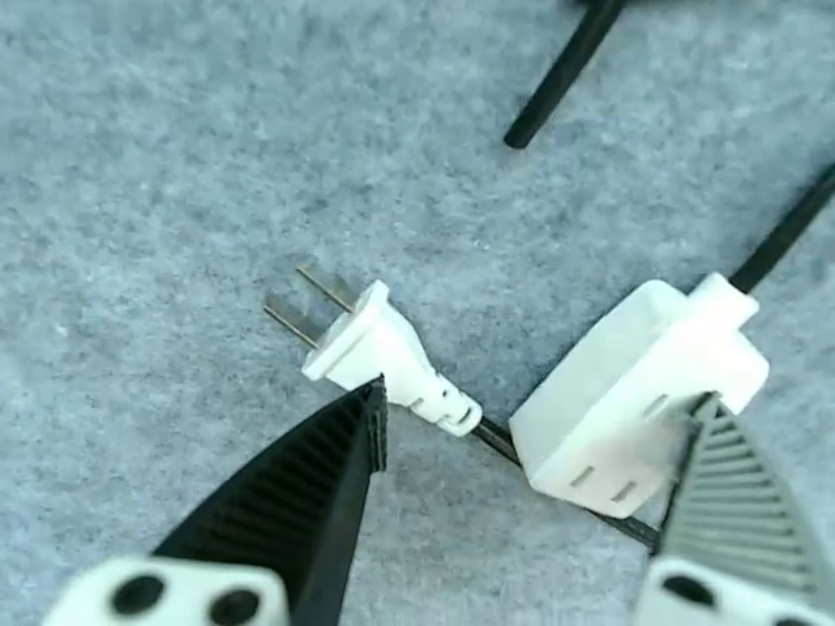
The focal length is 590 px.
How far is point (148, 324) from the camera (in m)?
0.135
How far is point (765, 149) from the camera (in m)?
0.105
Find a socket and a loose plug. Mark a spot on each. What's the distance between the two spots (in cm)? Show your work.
Socket: pixel (639, 393), depth: about 11.4 cm
Loose plug: pixel (380, 344), depth: about 12.4 cm
Difference in the image plane: about 5.2 cm
Depth difference = 12.4 - 11.4 = 1.0 cm
Straight-line distance = sqrt(difference in the image plane^2 + depth difference^2) = sqrt(5.2^2 + 1.0^2) = 5.3 cm
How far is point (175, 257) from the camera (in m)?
0.124
